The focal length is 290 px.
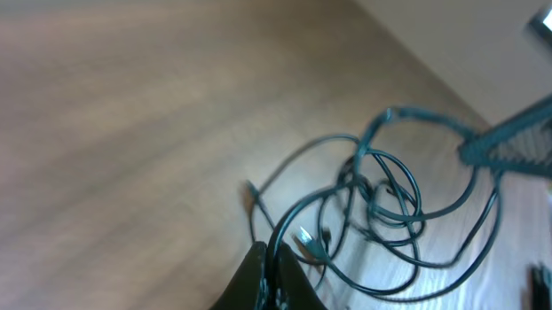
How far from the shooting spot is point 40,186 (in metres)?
0.239

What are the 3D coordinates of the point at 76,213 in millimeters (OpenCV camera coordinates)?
(-169, 50, 240)

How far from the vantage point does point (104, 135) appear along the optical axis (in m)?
0.287

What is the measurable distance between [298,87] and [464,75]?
564 millimetres

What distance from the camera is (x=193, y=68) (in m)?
0.393

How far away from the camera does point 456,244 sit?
1.456ft

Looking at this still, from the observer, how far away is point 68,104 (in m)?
0.288

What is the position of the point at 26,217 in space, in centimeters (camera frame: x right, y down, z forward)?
(-19.8, 5.0, 22.4)

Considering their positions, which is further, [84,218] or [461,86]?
[461,86]

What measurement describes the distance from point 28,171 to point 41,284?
0.096m

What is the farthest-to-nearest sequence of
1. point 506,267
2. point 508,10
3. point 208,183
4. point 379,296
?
1. point 508,10
2. point 506,267
3. point 379,296
4. point 208,183

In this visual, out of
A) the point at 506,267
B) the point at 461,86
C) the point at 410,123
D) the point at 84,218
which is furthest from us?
the point at 461,86

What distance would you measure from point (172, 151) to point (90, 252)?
12.2 cm

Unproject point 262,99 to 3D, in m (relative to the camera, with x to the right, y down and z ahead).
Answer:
(-0.020, -0.081, 0.421)

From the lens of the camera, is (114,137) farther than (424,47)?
No

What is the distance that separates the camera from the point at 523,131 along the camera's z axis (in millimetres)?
200

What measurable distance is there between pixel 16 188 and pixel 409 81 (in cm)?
73.2

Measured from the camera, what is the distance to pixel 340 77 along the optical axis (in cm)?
55.5

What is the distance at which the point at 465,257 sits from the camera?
1.429ft

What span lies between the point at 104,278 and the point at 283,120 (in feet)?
0.931

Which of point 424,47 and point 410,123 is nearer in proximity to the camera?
point 410,123

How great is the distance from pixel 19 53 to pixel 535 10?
0.937m

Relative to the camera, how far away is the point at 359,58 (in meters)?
0.637
